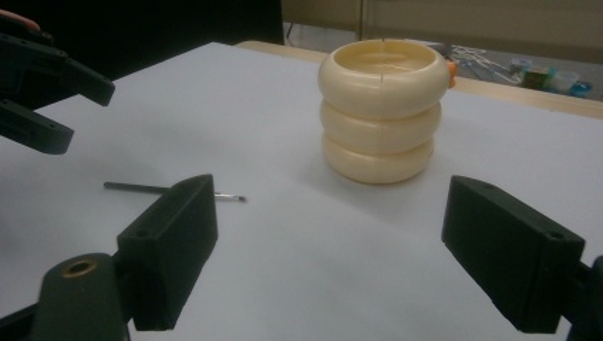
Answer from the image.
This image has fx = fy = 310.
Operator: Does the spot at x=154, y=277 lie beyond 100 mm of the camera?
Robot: no
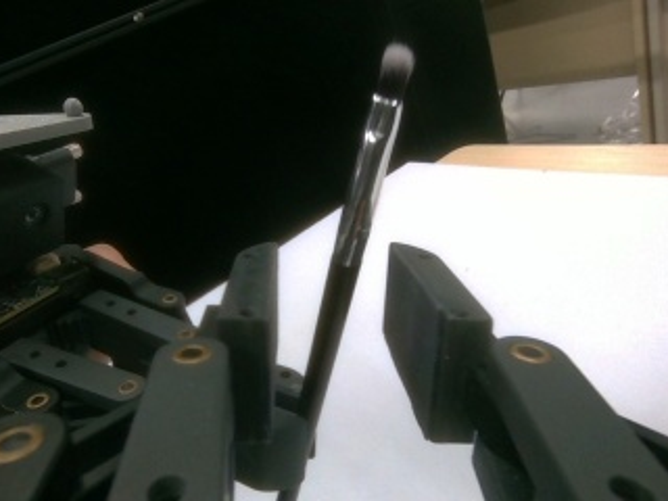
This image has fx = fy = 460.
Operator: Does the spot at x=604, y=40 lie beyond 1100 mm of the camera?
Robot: yes
